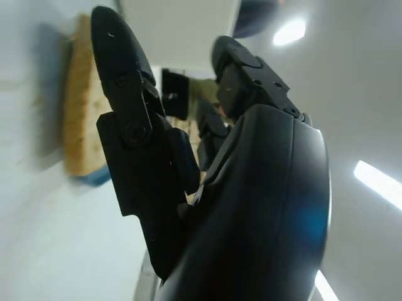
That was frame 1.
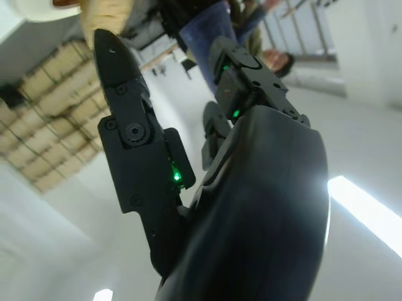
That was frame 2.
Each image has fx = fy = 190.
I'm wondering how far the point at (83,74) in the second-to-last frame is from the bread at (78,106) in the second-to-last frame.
0.027 m.
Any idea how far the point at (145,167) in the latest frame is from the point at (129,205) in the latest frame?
0.015 m.
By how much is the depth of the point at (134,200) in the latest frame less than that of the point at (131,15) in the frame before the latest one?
0.182 m.
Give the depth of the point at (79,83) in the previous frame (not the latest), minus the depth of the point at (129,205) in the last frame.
0.087 m.
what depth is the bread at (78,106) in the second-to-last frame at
0.158 m.
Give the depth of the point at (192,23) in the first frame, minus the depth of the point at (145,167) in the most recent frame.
0.192 m.
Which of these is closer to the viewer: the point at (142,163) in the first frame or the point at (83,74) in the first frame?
The point at (142,163) in the first frame.
